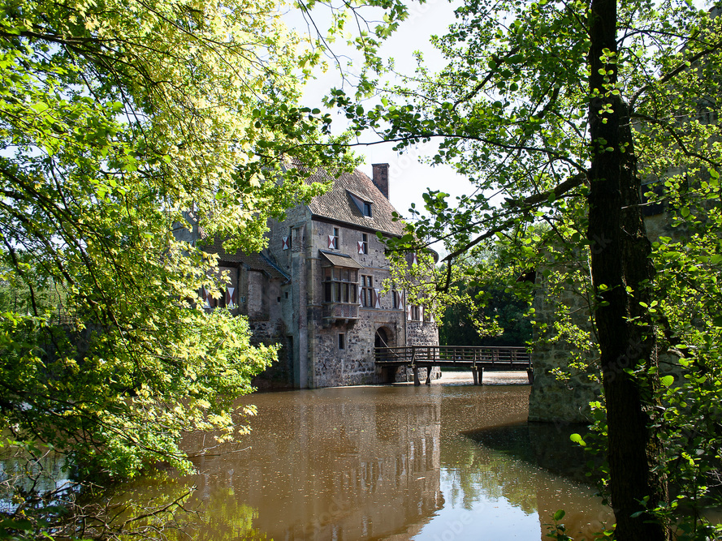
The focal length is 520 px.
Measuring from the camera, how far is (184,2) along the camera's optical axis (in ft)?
18.6

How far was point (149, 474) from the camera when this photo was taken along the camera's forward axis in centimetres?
791

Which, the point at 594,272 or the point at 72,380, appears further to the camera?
the point at 72,380

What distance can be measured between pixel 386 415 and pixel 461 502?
27.5 ft

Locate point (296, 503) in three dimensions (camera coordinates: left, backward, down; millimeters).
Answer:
(832, -6642, 2990)

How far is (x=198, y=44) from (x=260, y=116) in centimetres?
246

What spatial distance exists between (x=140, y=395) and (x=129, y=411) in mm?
622

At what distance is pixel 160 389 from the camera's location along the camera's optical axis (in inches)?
194

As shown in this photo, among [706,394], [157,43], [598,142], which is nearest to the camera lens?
[706,394]

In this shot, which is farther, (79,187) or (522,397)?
(522,397)

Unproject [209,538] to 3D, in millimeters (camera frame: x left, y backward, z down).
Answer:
(1621, -5576, 2878)

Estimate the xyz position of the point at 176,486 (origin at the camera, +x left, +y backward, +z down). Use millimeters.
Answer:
(2648, -7471, 3106)

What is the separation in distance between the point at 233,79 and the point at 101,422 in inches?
163

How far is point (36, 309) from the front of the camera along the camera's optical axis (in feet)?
13.6

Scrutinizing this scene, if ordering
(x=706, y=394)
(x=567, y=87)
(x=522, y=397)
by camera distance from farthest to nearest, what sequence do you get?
(x=522, y=397)
(x=567, y=87)
(x=706, y=394)

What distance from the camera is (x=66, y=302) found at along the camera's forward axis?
4.75m

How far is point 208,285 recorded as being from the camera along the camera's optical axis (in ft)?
19.0

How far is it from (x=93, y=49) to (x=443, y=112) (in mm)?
3462

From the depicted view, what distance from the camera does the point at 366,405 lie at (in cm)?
1750

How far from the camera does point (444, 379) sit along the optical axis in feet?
101

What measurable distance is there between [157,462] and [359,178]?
2398 cm

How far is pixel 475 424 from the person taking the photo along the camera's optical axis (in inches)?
489

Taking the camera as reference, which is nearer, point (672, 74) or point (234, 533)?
point (672, 74)
